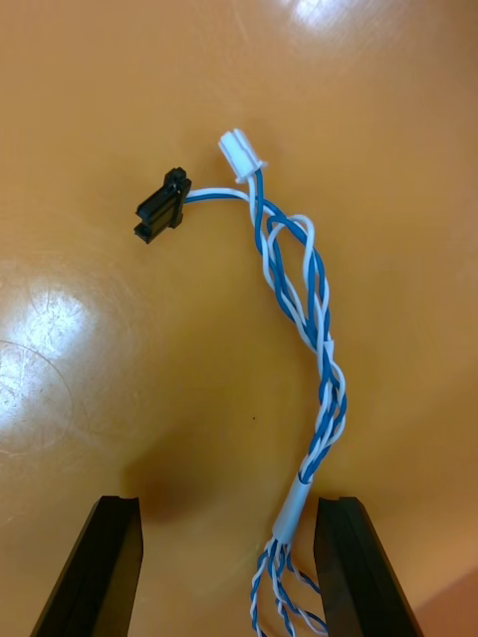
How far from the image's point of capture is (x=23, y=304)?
89mm

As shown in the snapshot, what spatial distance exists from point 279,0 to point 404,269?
2.22 inches

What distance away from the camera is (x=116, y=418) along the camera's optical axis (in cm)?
9.9

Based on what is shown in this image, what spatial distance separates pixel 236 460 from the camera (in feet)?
0.334

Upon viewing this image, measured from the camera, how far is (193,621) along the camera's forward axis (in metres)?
0.123

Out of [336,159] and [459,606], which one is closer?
[336,159]

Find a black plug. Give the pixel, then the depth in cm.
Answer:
(162, 204), 7.0 cm

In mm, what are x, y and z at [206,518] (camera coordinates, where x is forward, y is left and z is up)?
(109, 7, -56)

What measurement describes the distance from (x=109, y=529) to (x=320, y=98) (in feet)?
0.331

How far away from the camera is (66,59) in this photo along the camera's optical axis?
0.073 m

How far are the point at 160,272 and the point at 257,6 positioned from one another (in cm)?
5.2

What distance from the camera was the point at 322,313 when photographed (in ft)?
0.271

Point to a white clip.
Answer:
(242,154)

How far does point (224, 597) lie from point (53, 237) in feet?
0.376

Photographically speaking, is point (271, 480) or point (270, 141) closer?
point (270, 141)

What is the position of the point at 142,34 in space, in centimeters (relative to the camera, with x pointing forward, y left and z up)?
(7.1, 1.6, 5.2)

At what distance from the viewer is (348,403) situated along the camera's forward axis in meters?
0.095

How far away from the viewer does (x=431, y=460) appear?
0.100 metres
